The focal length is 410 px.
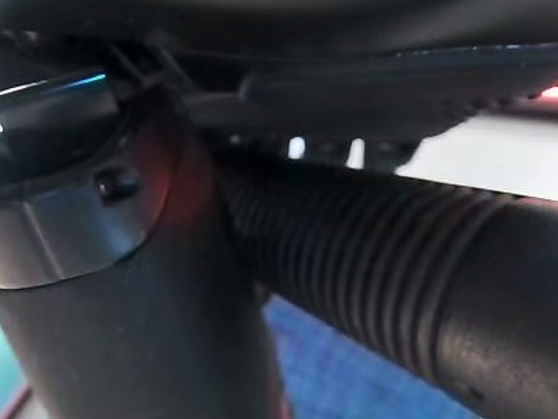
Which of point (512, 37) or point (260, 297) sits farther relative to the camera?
point (260, 297)

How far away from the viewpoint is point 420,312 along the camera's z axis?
0.203 feet

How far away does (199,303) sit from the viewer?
6.4 cm

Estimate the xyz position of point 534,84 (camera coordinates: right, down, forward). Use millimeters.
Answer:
(37, -18, 63)

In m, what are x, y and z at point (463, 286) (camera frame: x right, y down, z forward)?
(0.027, 0.011, 0.059)

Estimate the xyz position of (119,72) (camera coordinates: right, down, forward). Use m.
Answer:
(-0.023, -0.019, 0.062)

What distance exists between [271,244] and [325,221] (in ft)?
0.040

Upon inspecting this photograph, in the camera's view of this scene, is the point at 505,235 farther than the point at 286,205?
No

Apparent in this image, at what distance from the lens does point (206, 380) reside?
0.212 ft

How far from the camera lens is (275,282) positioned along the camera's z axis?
0.268 ft

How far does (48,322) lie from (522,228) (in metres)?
0.071

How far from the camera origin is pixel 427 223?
0.068m

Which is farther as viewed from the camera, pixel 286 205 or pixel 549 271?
pixel 286 205

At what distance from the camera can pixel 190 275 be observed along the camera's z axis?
0.209 ft

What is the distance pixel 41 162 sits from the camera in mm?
62

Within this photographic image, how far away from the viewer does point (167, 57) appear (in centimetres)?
6.2

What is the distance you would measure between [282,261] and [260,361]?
0.77 inches

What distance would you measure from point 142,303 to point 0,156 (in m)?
0.031

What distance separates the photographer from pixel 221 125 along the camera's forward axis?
0.260 feet
